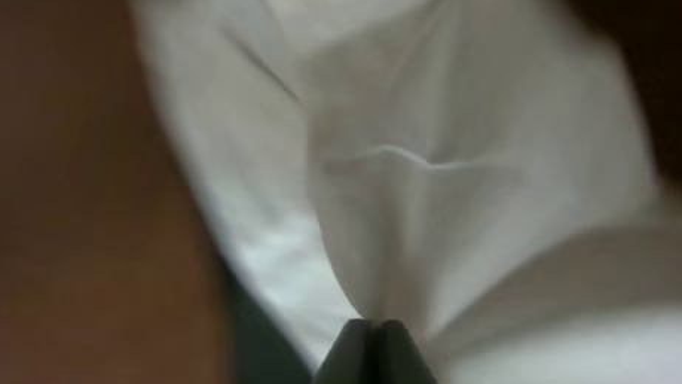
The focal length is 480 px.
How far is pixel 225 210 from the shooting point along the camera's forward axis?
0.797 feet

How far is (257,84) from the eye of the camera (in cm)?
24.5

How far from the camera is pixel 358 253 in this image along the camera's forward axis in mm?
223

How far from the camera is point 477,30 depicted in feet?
0.73

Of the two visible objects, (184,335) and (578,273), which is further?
(184,335)

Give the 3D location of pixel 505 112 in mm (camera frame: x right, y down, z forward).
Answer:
(76, -36, 215)

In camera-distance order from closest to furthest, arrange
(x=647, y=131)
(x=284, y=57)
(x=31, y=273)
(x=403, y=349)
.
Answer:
(x=403, y=349), (x=647, y=131), (x=284, y=57), (x=31, y=273)

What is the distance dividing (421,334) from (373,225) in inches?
2.05

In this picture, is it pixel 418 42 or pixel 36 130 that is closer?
pixel 418 42

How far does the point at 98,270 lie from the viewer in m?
0.26

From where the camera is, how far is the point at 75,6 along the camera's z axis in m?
0.28

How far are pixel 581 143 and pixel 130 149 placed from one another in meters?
0.22

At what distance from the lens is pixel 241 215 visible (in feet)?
0.79

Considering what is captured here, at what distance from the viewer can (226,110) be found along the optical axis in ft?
0.81

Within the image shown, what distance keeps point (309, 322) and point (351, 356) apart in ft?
0.51

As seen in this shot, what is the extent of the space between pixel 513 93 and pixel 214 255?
16.4 cm

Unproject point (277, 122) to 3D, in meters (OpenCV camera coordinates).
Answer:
(-0.031, -0.034, 0.240)

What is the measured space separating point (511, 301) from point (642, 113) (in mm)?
102

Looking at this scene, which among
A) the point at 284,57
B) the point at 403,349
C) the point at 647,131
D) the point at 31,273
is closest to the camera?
the point at 403,349

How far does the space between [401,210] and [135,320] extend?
144 mm

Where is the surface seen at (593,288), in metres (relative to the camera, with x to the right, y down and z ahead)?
(0.110, 0.042, 0.203)

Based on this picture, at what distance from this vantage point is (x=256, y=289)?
23.5 cm

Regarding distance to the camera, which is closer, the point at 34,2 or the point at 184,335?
the point at 184,335
